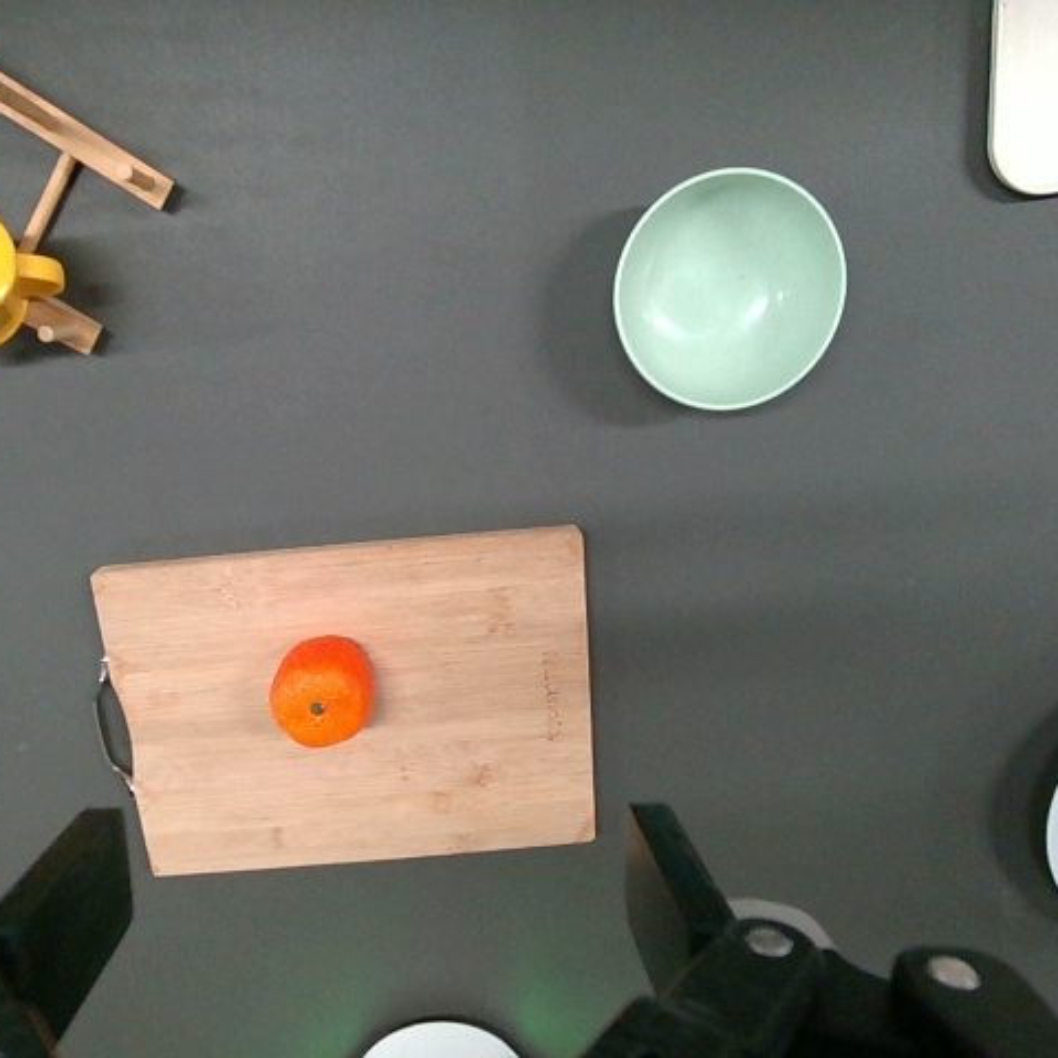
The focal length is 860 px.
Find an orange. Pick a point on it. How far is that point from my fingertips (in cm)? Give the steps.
Where the fingertips would meet: pixel (380, 861), depth ≈ 16.4 cm
Orange: pixel (318, 688), depth ≈ 53.6 cm
Ahead = object depth - fingertip depth = 53.6 - 16.4 = 37.2 cm
Right of the fingertips ≈ -6.2 cm
Down from the fingertips ≈ 3.2 cm
Straight-line distance = √(ahead² + right² + down²) = √(37.2² + (-6.2)² + 3.2²) = 37.8 cm
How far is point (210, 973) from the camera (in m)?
0.67
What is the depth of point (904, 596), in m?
0.59
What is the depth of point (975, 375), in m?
0.56
